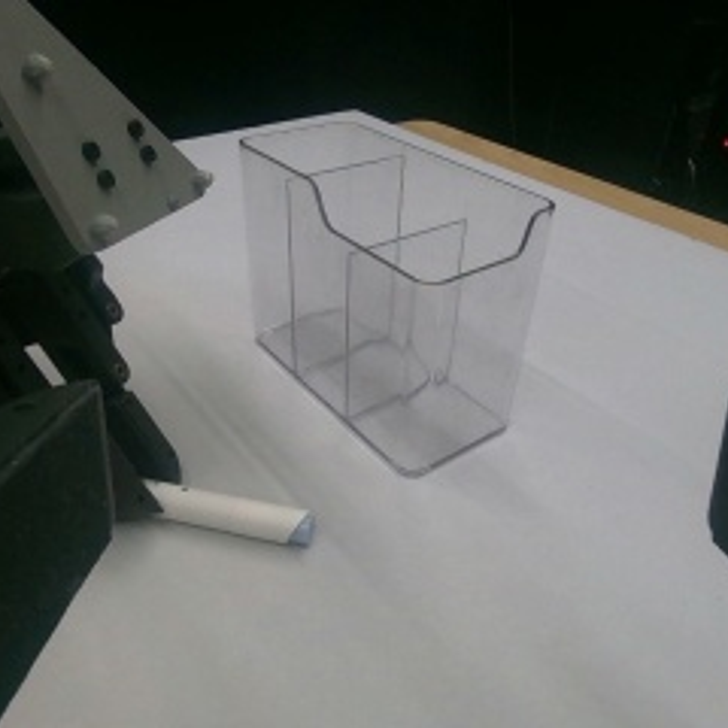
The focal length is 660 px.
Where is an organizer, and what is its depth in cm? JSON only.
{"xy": [398, 304], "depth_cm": 22.3}
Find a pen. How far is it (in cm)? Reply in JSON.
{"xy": [232, 514], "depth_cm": 23.3}
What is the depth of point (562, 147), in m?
1.734
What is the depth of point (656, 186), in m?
1.934
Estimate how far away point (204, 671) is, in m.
0.192
